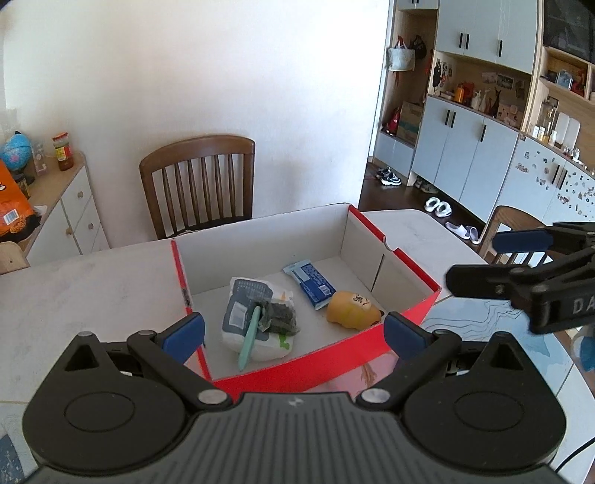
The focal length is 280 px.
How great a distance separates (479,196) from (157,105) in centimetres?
226.1

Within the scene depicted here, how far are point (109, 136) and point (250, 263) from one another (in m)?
0.872

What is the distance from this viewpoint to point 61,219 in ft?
1.978

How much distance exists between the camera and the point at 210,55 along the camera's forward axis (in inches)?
31.44

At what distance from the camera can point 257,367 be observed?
318 millimetres

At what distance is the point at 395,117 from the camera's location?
2545mm

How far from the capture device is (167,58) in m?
0.744

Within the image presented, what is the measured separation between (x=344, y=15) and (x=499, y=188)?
5.491 feet

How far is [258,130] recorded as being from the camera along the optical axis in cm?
106.0

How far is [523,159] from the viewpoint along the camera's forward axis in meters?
1.398

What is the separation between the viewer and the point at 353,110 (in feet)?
3.772

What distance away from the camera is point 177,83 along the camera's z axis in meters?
0.819

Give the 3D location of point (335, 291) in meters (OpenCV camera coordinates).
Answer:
(0.062, 0.065, 0.417)

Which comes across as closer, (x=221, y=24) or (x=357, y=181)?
(x=221, y=24)

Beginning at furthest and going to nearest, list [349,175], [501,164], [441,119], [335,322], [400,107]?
[400,107] → [441,119] → [501,164] → [349,175] → [335,322]

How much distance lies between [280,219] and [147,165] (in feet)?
2.283

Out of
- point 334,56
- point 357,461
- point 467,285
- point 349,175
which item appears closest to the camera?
point 357,461

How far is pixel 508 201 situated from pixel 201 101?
2.089 m

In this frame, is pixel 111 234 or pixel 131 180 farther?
pixel 111 234

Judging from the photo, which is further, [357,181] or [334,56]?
[357,181]

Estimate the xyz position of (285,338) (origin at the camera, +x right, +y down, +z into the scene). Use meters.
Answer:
(-0.011, 0.108, 0.323)

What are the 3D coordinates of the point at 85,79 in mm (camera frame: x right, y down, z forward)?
(-751, -605, 644)

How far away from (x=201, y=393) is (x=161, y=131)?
1.085m
